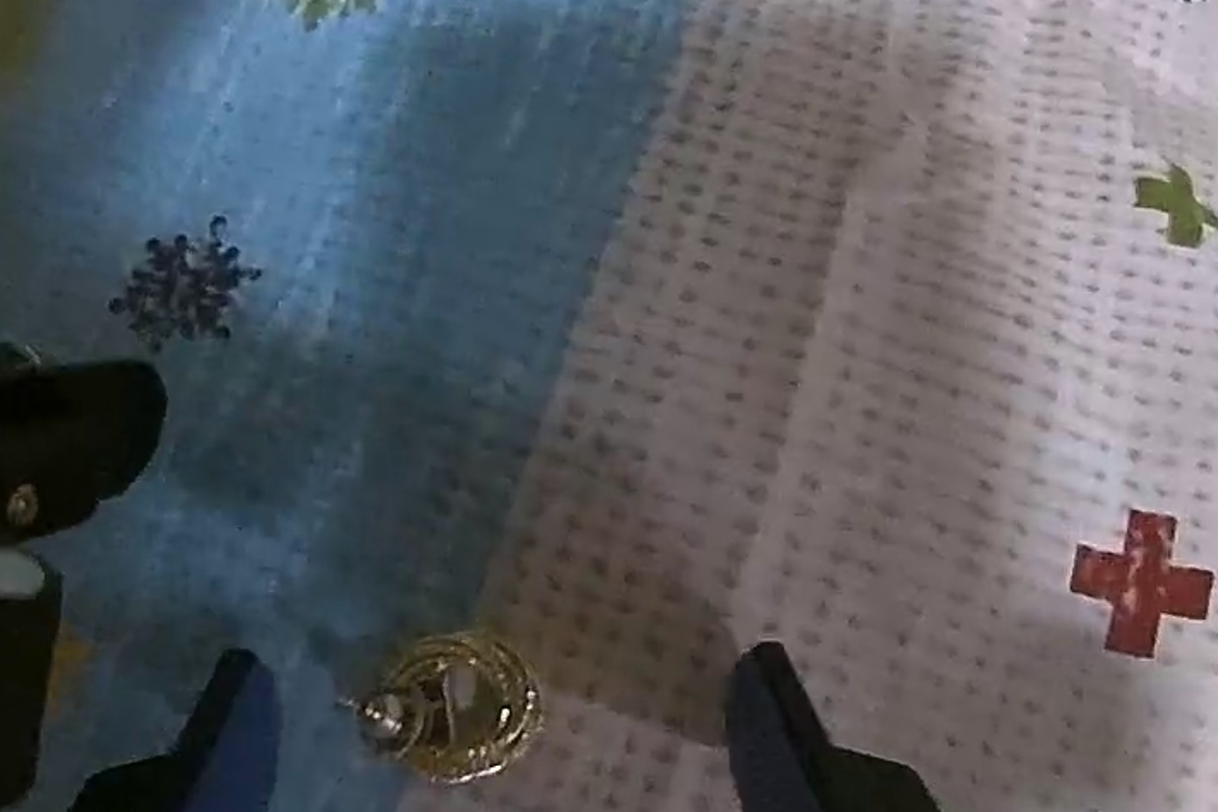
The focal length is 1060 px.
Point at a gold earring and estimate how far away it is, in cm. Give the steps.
Pixel: (460, 709)
Edges: (404, 766), (507, 648)
Apparent size = sqrt((507 - 404)^2 + (766 - 648)^2) = 157 px
Physical size ≈ 2.0 cm
Distance from the camera = focal length * physical size / apparent size = 1060 * 2.0 / 157 = 13.5 cm
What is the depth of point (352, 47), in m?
0.159
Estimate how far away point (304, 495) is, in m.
0.137
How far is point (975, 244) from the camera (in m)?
0.140
